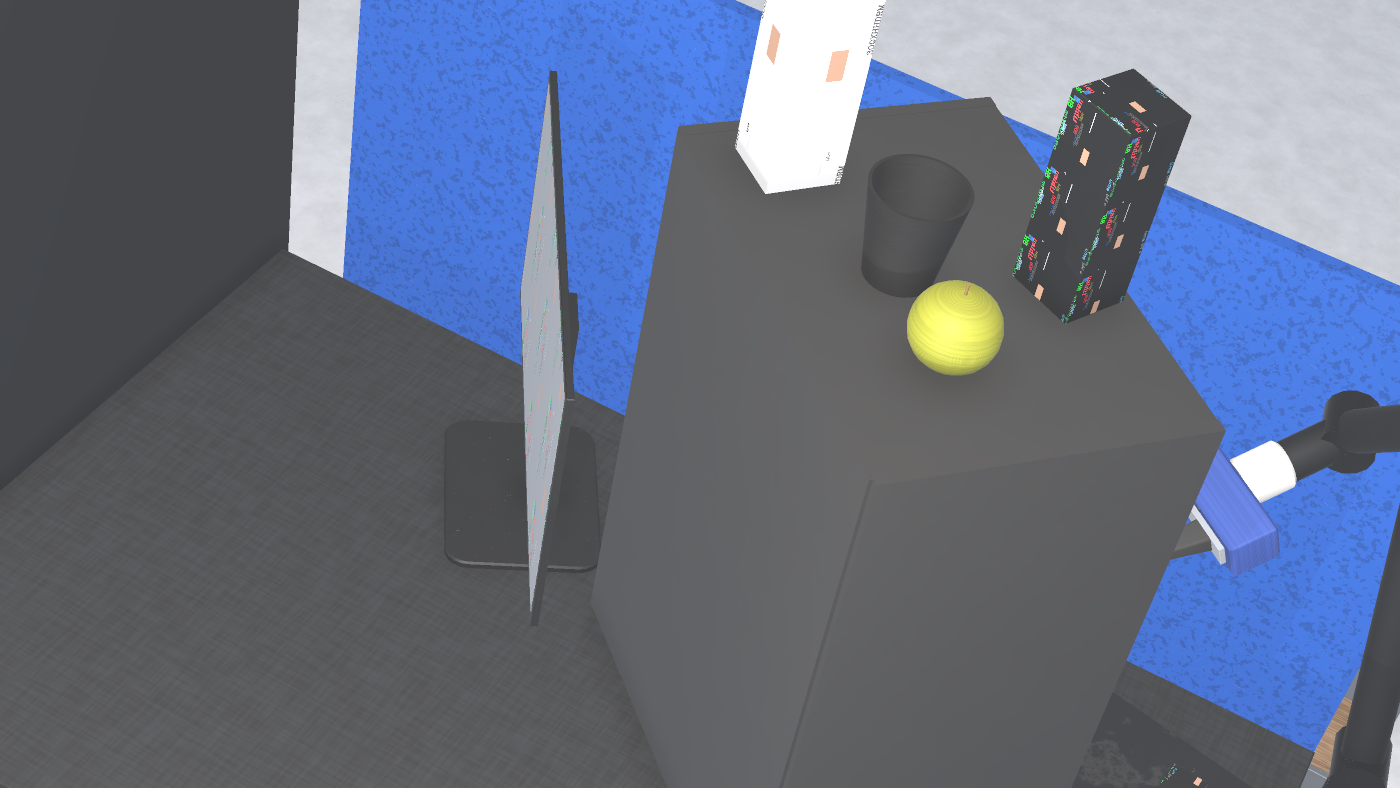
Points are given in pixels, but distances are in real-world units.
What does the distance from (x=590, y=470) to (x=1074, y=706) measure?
717 millimetres

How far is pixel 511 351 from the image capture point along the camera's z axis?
294.5cm

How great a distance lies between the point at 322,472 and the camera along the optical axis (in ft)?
8.26

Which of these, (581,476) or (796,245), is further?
(581,476)

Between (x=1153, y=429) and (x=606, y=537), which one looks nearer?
(x=1153, y=429)

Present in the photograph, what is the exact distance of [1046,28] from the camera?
4.95 metres

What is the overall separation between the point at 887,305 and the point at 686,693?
1.629 ft

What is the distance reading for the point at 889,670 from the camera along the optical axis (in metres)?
1.91

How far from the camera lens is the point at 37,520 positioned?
2.40m

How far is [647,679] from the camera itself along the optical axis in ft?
7.52

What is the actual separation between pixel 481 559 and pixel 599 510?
0.16 m

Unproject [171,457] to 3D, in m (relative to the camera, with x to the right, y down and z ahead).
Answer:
(-0.576, 0.069, 2.500)

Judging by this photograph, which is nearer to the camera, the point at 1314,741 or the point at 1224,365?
the point at 1224,365

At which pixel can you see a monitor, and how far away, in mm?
(499, 447), 2575 mm

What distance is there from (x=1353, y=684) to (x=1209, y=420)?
176.2 cm

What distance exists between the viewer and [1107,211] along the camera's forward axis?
5.984 feet

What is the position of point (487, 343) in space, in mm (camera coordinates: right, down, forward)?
(-274, -65, 2958)

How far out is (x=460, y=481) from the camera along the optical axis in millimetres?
2527
